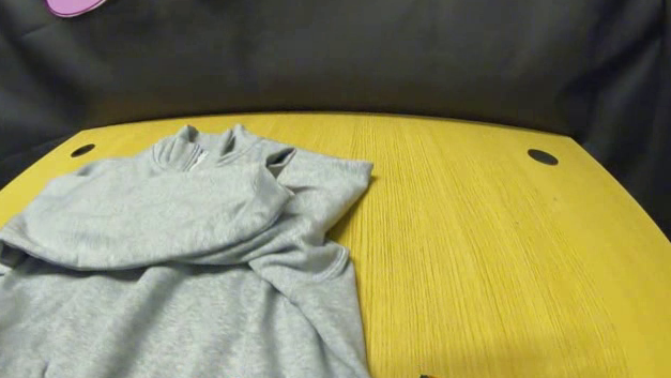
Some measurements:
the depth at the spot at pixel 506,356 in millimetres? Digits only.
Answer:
195
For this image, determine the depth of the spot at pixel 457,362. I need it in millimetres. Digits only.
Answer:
194
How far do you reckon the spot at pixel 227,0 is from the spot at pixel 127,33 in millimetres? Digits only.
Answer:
220
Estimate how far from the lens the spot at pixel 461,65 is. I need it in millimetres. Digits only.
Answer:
568
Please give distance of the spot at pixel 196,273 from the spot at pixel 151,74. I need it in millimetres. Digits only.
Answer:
563
